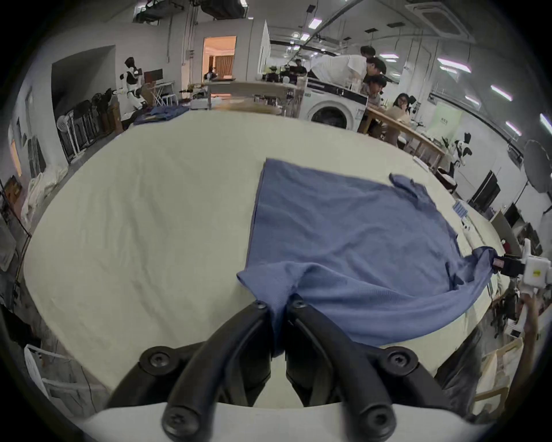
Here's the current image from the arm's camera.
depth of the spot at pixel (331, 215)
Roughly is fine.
Approximately 31cm.
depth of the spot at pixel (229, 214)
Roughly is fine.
Approximately 27cm.
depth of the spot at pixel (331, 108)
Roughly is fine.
Approximately 117cm.
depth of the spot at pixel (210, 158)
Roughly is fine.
Approximately 38cm.
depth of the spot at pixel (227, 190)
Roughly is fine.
Approximately 31cm.
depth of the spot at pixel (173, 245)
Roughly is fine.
Approximately 22cm.
